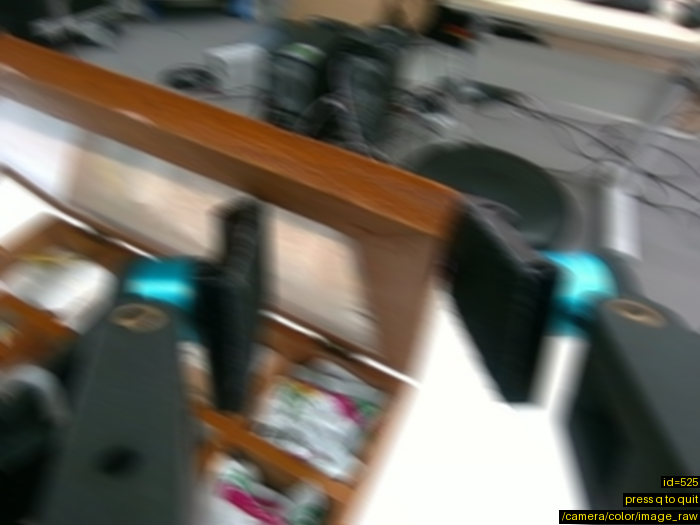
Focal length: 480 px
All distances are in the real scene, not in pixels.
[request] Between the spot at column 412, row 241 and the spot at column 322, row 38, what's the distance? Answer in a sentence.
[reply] They're about 158.8 cm apart.
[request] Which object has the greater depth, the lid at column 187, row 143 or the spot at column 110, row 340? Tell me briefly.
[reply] The lid at column 187, row 143, by depth.
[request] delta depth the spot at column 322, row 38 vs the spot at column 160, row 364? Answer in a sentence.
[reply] That's about 145.8 cm.
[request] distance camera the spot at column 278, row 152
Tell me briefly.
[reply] About 11.9 cm from the camera.
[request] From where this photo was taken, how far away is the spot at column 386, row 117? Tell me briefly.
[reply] Close to 173.0 cm.
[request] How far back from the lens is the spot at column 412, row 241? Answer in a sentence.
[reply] It's 10.7 cm away.
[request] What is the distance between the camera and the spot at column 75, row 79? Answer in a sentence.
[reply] The spot at column 75, row 79 sits about 14.5 cm away.
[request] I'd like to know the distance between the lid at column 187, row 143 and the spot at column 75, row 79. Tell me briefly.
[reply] Around 5.6 cm, point to point.
